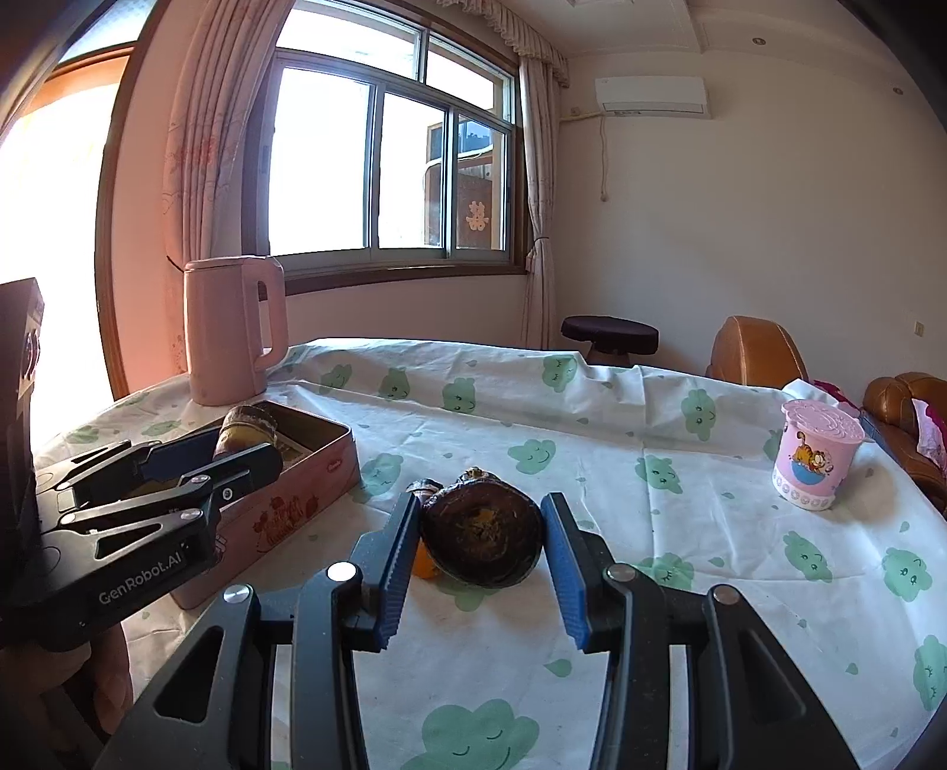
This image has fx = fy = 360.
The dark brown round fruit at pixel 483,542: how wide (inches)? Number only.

1.6

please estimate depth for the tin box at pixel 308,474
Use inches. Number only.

9.7

